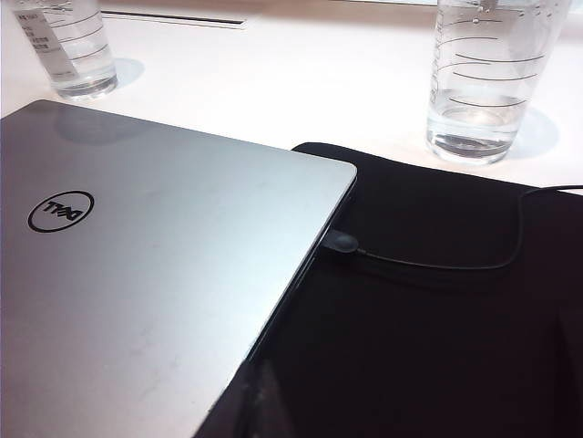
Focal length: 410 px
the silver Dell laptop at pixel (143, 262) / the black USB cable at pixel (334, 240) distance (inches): 4.2
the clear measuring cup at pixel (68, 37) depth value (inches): 15.6
